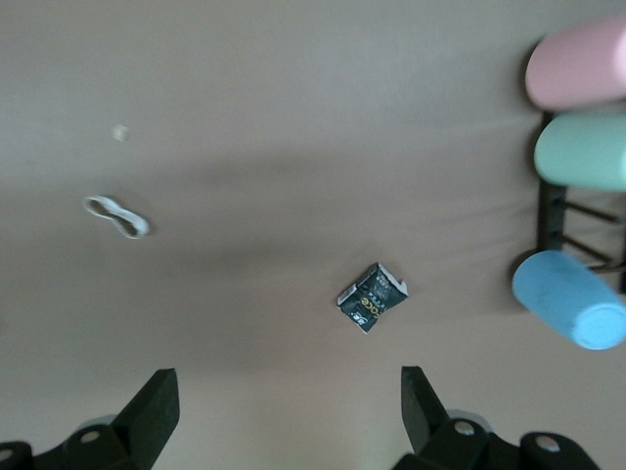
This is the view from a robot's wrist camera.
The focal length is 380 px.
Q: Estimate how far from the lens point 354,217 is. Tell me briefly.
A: Point 354,217 sits about 45.2 cm away.
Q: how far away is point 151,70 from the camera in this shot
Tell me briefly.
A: About 40.8 cm.
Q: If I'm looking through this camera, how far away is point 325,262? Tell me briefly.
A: 47.2 cm, roughly.
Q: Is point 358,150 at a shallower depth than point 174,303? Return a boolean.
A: true
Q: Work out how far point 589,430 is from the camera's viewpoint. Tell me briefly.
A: About 53.7 cm.
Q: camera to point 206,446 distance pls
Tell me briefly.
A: About 56.8 cm.
